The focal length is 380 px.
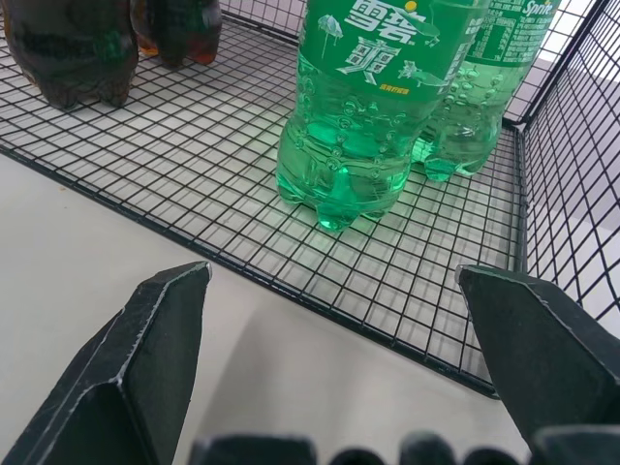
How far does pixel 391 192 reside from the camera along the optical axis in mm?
180

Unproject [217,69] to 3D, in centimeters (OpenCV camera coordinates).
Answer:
(-7.0, -13.0, 30.1)

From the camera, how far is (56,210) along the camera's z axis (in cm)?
15.9

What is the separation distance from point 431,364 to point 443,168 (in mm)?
135

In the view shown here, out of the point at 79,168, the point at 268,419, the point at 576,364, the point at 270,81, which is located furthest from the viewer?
the point at 270,81

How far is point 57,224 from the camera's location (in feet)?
0.51

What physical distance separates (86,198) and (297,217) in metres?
0.10

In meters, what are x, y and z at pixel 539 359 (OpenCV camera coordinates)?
(0.043, 0.024, 0.071)

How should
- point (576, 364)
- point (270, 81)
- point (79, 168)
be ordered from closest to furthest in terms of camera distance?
point (576, 364), point (79, 168), point (270, 81)

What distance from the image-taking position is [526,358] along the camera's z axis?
0.07 meters

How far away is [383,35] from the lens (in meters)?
0.12

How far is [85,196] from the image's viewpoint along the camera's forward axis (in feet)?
0.55

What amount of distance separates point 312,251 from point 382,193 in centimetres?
4.2

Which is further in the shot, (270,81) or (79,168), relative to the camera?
(270,81)

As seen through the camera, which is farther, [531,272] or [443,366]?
[531,272]

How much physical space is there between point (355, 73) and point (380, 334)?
0.314 feet

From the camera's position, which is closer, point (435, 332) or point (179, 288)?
point (179, 288)

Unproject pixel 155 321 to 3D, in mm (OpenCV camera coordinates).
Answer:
(-27, 16, 67)

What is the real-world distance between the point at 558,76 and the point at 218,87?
0.26 m

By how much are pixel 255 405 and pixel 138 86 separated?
222 mm

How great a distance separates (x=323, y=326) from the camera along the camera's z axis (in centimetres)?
14.4

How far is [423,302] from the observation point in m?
0.17

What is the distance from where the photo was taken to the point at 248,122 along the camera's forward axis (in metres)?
0.25
